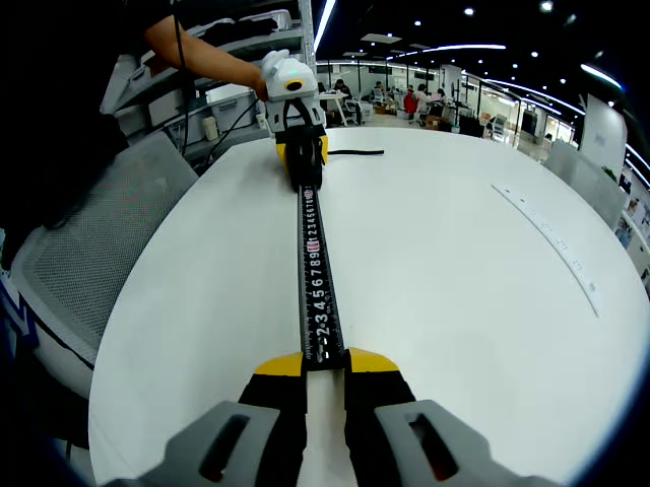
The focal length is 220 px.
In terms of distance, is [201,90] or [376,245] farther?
[201,90]

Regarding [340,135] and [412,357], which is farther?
[340,135]

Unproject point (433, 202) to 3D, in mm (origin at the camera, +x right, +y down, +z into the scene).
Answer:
(138, -64, 256)

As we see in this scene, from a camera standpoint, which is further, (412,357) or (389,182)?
(389,182)

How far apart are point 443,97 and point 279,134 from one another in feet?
18.572

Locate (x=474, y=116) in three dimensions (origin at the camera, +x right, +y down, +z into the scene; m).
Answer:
(3.635, -3.361, 3.616)

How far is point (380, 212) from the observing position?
0.242m

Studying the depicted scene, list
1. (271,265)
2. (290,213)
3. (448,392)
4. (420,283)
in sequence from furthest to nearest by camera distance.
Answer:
(290,213) > (271,265) > (420,283) > (448,392)

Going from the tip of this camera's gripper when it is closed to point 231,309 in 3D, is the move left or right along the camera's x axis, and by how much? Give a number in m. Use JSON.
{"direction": "left", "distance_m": 0.084}

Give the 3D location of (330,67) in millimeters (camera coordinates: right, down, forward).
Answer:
(50, -4911, 4178)

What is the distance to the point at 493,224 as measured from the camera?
0.216 meters

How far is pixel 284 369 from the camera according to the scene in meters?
0.084

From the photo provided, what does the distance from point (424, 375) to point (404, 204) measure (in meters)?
0.201

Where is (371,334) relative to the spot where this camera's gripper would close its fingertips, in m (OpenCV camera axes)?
(0.025, -0.004, 0.013)

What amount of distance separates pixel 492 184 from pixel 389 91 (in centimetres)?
621.2

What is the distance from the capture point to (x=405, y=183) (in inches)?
11.65

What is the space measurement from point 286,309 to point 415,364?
0.332 ft

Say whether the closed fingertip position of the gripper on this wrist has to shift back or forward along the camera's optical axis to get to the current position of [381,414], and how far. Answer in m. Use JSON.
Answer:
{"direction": "back", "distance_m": 0.072}

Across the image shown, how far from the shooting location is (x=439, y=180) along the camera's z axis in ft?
1.002

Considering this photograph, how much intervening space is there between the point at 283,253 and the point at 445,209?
204 millimetres

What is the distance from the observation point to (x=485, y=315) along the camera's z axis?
135 millimetres

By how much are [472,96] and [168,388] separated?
666.1 centimetres

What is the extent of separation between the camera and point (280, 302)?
6.37 inches

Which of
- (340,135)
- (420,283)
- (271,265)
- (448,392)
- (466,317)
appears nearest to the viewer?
(448,392)

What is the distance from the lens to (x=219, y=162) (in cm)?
45.9

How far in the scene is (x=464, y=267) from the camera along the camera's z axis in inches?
6.82

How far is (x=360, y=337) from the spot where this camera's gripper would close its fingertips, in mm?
21
